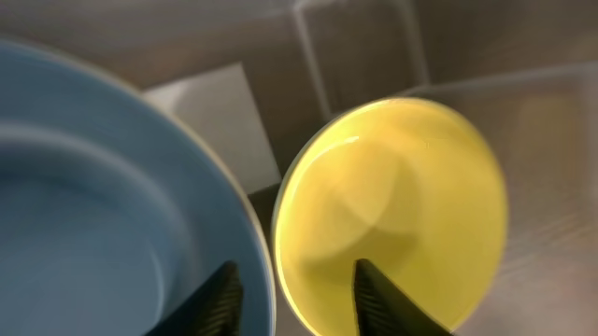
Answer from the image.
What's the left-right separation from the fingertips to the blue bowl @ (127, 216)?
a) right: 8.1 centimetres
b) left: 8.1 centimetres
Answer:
b
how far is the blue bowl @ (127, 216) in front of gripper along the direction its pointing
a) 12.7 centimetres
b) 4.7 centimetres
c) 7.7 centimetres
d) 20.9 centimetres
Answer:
b
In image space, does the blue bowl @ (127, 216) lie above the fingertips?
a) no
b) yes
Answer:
b
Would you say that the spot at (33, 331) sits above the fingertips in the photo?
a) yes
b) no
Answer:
b
